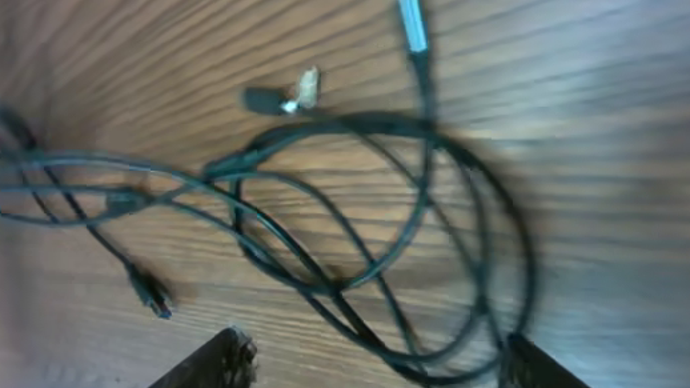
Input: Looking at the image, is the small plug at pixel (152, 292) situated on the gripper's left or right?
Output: Left for the small plug at pixel (152, 292).
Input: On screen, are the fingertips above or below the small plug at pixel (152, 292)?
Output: The fingertips appear below the small plug at pixel (152, 292) in the camera image.
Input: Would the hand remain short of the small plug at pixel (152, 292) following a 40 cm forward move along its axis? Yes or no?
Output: No
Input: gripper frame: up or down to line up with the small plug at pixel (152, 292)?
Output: You'd move down.
